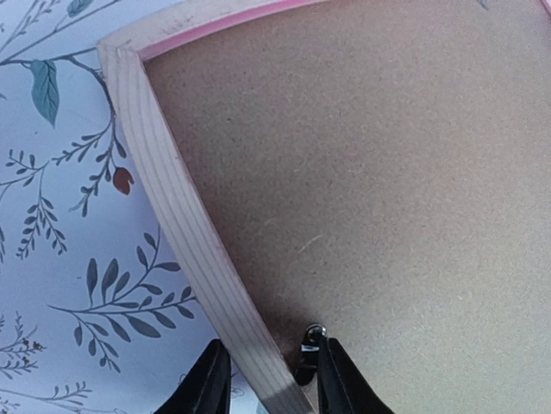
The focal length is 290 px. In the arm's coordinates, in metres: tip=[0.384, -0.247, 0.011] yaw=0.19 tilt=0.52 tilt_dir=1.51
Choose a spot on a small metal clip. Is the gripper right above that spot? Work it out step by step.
Small metal clip: at (310, 349)
Going straight down, the gripper lands at: (273, 351)
Offset right in the image ≈ 0.013 m
Offset up in the image ≈ 0.000 m
Image right, in the arm's axes = (cos(yaw), sin(yaw)) = (cos(0.19), sin(0.19)) = (0.982, 0.189)
Image up, in the arm's axes = (-sin(yaw), cos(yaw)) = (-0.189, 0.982)
Move = offset right × image right + offset up × image up = 0.013 × (0.982, 0.189) + 0.000 × (-0.189, 0.982) = (0.013, 0.002) m
Target = tip + move = (0.384, -0.247) + (0.013, 0.002) = (0.397, -0.245) m
Length of the move = √(0.013² + 0.002²) = 0.013 m
Lined up (within 0.02 m)? 0.013 < 0.02, so yes
